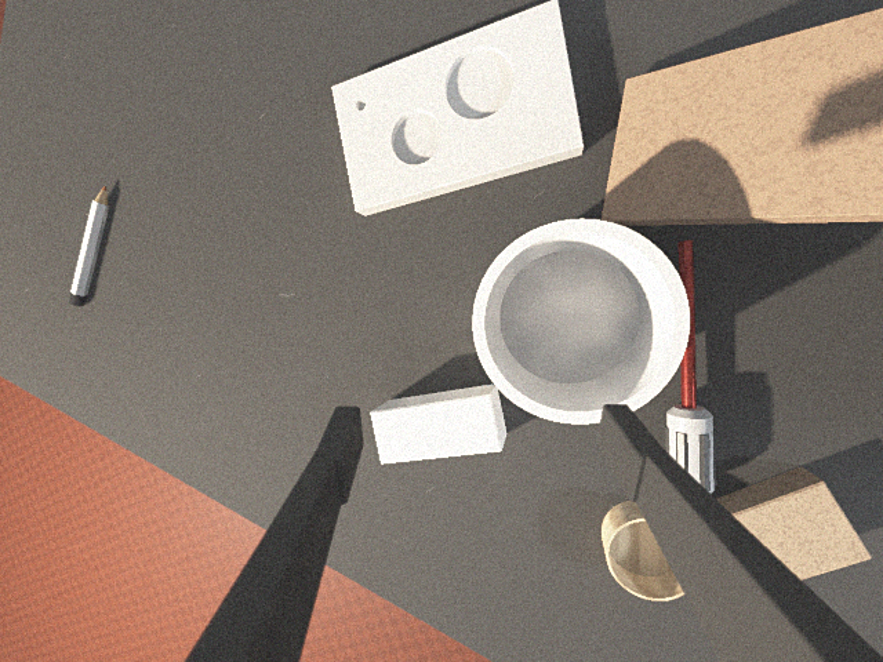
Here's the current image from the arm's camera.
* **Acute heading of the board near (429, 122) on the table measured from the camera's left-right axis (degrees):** 11 degrees
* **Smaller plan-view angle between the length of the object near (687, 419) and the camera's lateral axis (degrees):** 87 degrees
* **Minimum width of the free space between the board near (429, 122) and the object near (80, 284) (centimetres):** 18.9 cm
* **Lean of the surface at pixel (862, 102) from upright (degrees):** 59 degrees
